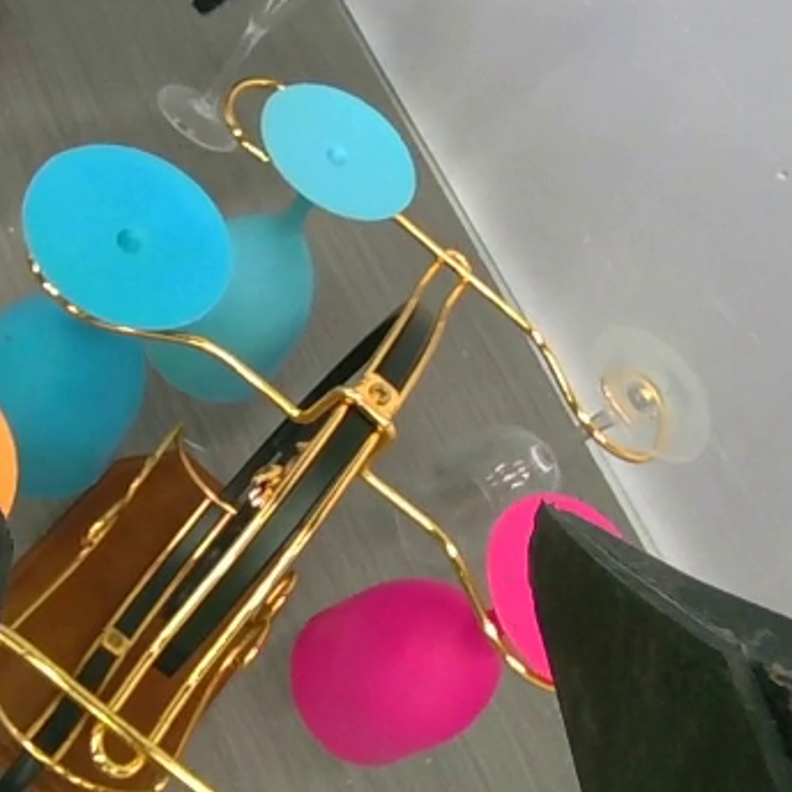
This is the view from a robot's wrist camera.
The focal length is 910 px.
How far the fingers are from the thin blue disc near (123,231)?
Around 7.9 inches, I'd say.
